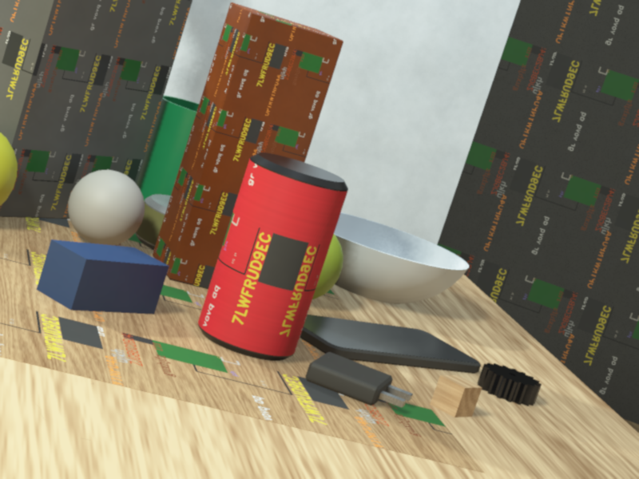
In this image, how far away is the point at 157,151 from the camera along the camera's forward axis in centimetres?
128.0

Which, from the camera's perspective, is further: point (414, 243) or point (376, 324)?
point (414, 243)

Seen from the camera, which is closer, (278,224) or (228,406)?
(228,406)

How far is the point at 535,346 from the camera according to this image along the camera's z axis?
1.321 m

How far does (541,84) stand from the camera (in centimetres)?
417.6

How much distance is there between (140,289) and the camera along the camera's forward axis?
0.991 metres

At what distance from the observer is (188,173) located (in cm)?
114.2

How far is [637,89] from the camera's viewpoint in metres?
4.118

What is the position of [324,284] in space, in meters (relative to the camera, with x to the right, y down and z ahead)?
(0.004, 0.034, 1.169)

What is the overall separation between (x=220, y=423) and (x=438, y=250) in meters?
0.570

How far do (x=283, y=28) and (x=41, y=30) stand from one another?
0.175 metres

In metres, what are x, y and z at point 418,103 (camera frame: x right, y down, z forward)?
(0.107, -0.148, 1.678)

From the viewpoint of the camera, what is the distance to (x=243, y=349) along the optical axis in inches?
38.39

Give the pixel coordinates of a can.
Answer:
[271, 257]

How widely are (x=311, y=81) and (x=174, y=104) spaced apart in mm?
196

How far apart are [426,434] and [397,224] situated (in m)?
0.782

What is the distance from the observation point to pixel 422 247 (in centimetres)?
137.6

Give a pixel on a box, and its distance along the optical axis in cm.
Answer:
[239, 123], 110.4 cm
